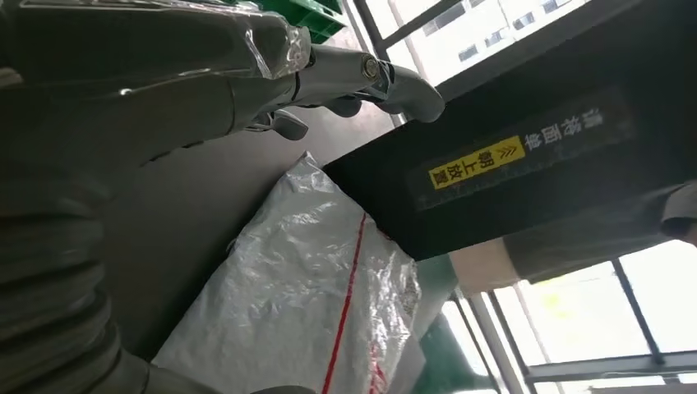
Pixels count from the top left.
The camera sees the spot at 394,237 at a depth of 0.369 m.
